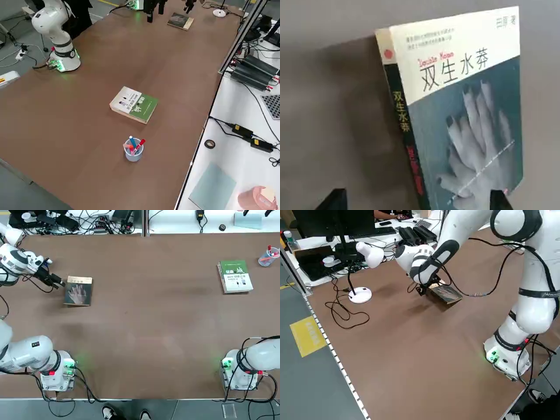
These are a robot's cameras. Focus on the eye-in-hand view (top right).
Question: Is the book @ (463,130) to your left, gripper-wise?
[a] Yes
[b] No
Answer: [b] No

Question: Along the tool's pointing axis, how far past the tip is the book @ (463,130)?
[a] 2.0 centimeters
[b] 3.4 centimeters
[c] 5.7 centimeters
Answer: [c] 5.7 centimeters

